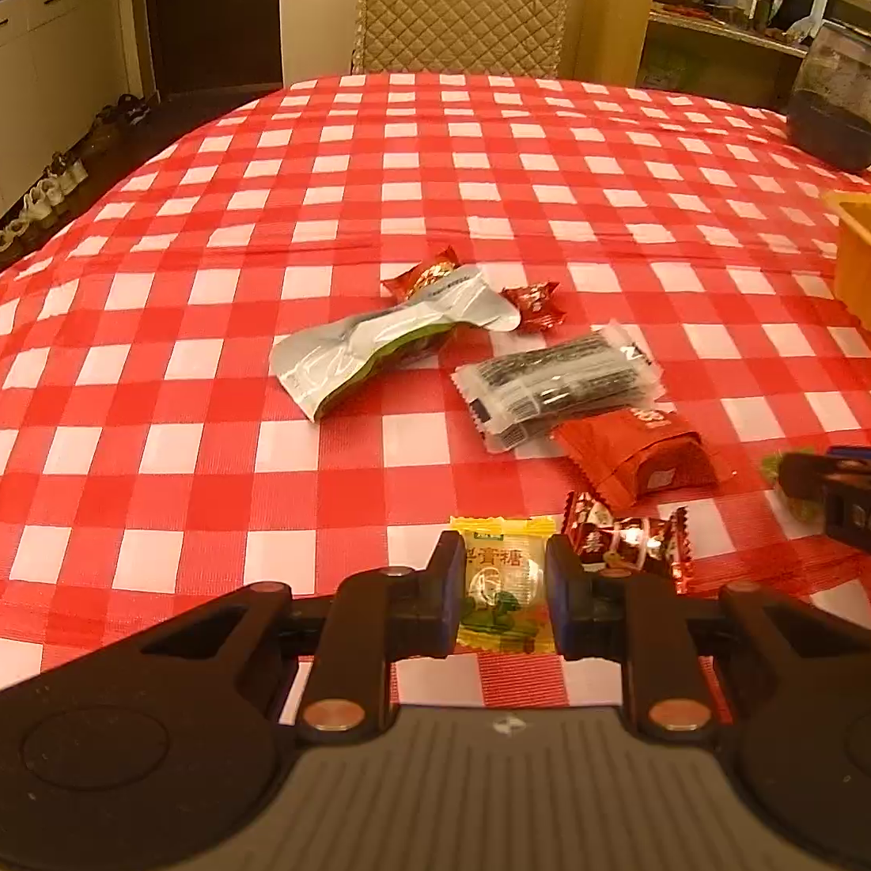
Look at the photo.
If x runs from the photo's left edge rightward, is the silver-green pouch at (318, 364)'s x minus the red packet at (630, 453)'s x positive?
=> No
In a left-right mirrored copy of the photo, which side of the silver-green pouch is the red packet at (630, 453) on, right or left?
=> Left
